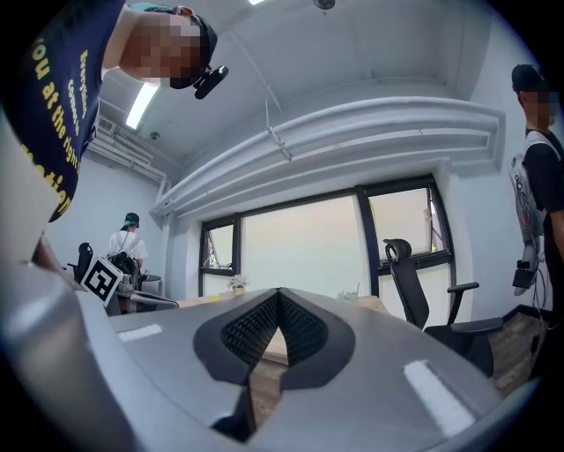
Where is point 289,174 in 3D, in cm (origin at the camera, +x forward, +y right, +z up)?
(141.1, 8.5, 54.6)

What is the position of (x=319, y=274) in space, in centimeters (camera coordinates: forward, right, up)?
(136.5, 40.8, -53.8)

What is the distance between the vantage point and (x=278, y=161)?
124.4 cm

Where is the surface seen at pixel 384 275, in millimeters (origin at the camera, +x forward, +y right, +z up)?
(1064, 1000, -502)

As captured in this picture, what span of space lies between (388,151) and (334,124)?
2.064ft

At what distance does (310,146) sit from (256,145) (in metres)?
0.46

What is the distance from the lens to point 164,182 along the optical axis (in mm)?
2226

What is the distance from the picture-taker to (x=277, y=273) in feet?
5.16

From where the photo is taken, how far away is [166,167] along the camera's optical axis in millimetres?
2300

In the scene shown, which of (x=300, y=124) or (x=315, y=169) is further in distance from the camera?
(x=315, y=169)

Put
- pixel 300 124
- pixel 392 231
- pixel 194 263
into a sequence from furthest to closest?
pixel 194 263
pixel 392 231
pixel 300 124

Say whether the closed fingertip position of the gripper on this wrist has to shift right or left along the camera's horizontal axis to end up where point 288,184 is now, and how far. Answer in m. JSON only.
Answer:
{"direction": "right", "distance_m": 0.080}

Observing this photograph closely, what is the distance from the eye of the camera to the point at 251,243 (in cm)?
183.4

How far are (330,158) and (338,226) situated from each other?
72.3 centimetres

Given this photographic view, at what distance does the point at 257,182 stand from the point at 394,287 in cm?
187.2

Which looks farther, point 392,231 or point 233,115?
point 233,115

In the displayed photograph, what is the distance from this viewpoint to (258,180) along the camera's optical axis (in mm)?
1574

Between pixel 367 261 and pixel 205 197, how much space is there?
2345mm

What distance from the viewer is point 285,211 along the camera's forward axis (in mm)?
1725

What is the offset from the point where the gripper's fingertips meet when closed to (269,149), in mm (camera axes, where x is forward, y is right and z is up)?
(1032, -108, 742)

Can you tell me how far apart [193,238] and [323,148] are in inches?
95.36

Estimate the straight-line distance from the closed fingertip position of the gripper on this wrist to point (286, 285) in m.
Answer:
1.53

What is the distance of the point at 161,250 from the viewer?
213.5 centimetres

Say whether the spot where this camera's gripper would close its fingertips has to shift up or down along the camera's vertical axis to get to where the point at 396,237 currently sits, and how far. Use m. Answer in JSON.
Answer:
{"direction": "down", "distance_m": 0.091}

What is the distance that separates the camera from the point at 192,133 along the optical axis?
1884mm

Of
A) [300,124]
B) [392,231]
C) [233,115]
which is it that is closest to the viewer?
[300,124]
